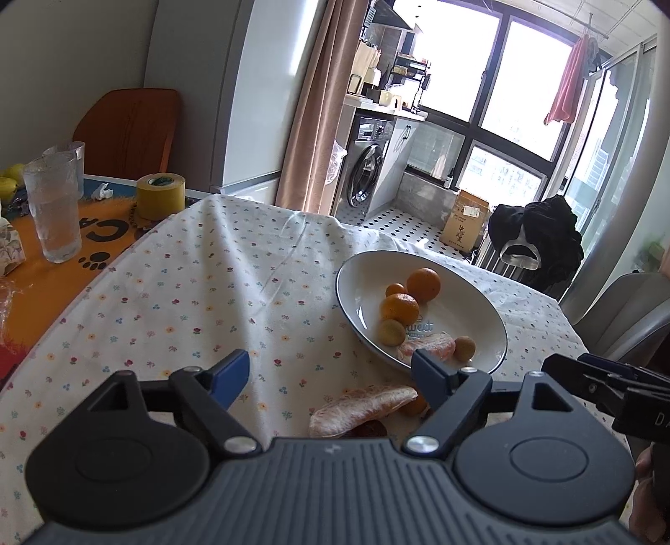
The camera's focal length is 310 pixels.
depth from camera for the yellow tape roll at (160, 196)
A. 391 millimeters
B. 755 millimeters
A
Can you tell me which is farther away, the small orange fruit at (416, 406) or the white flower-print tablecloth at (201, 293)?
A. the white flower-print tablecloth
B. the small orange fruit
A
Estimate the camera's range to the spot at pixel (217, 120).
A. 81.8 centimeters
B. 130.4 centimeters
A
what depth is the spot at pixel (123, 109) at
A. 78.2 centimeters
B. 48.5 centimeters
A
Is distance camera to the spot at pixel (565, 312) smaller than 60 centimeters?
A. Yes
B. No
B
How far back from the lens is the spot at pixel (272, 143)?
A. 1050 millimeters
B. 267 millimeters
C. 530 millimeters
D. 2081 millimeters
A
